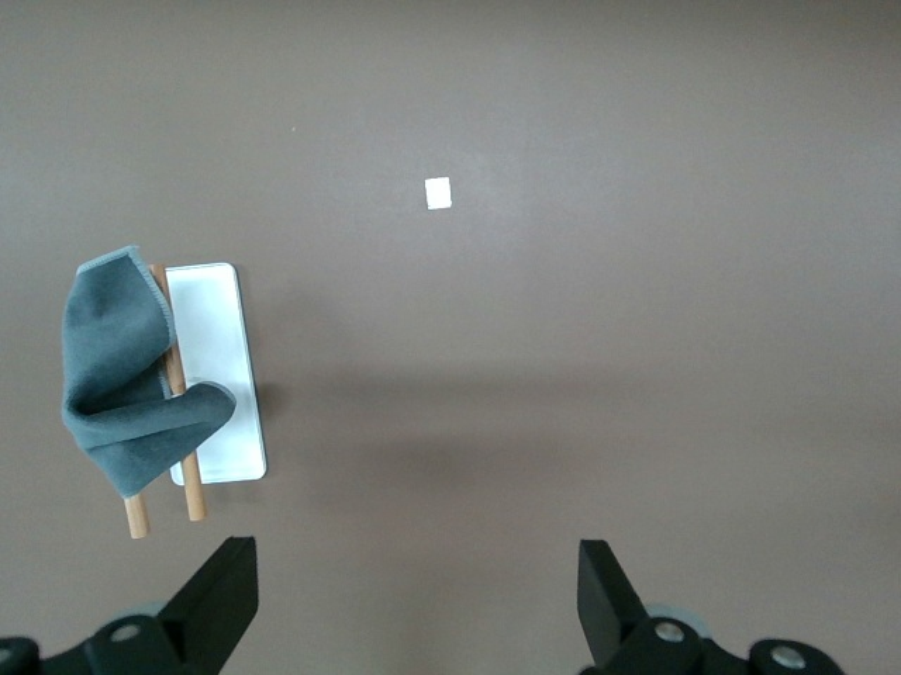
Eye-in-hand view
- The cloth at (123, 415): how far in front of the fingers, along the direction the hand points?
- 25.9 centimeters ahead.
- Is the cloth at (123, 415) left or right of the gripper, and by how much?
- My estimate is 25.0 centimeters to the left.
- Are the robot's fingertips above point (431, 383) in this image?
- No.
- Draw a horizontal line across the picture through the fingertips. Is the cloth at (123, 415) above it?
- Yes.
